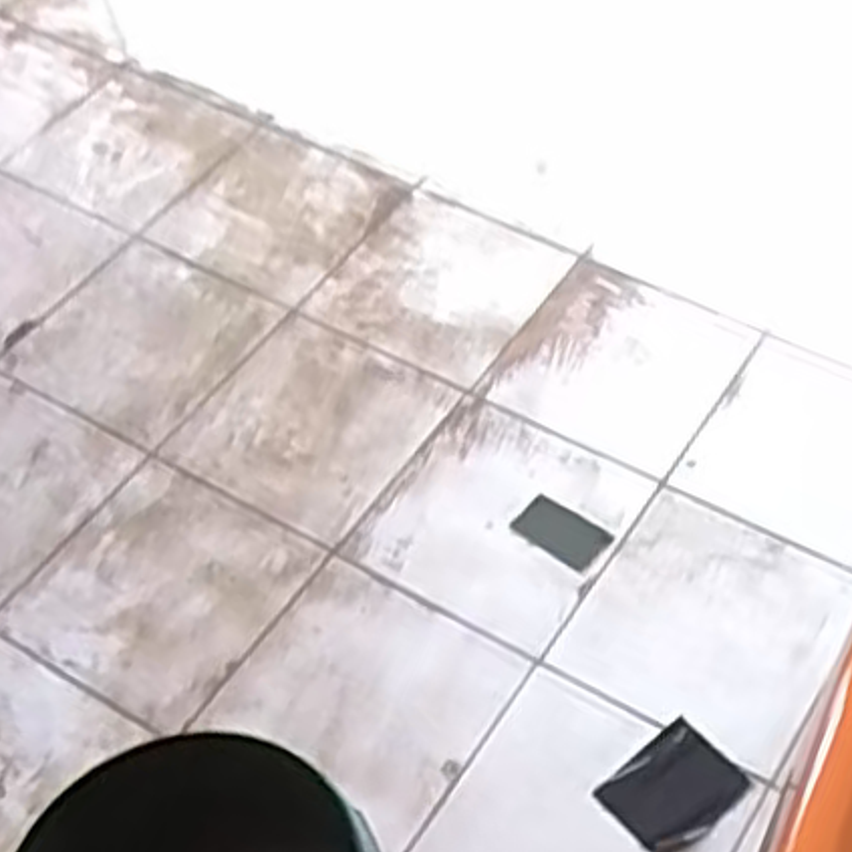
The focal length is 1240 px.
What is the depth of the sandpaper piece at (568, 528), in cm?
156.1
